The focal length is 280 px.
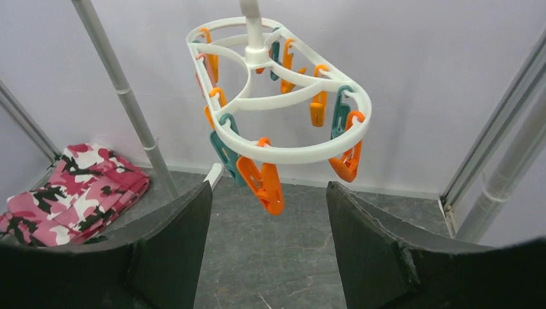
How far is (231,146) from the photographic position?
0.643ft

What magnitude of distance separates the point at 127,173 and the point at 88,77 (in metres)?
0.263

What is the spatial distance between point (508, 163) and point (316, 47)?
37.2 centimetres

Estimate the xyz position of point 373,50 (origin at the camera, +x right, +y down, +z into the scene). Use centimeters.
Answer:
(18.6, -19.1, 50.6)

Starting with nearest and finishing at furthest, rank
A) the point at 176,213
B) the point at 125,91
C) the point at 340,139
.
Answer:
the point at 176,213
the point at 340,139
the point at 125,91

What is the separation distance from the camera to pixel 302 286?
1.832 ft

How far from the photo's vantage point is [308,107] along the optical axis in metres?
0.616

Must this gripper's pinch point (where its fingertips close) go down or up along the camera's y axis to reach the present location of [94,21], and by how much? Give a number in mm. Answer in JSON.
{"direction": "up", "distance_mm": 183}

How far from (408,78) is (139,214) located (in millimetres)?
694

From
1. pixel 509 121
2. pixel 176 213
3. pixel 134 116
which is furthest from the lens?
pixel 509 121

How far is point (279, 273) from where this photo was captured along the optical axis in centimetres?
57.9

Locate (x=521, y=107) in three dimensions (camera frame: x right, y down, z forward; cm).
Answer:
(44.2, -8.4, 48.8)

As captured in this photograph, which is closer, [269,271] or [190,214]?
[190,214]

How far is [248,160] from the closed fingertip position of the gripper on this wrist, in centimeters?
6.4

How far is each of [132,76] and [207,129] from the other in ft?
0.692

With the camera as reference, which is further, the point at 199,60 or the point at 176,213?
the point at 199,60

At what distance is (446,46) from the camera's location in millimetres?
475

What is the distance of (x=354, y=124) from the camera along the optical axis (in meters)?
0.202

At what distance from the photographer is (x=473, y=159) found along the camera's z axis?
0.600 meters

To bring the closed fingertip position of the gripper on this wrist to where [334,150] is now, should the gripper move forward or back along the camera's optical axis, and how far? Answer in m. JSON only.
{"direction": "forward", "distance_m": 0.037}

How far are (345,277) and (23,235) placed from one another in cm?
82.9

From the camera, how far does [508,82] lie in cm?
49.4

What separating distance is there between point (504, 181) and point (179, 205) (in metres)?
0.288

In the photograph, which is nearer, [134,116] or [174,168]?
[134,116]

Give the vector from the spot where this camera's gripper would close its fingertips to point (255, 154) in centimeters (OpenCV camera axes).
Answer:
(-0.9, -1.7, 3.9)

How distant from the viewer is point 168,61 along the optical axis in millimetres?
605

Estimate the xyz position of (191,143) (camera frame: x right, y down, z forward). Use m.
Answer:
(-0.220, -0.033, 0.765)
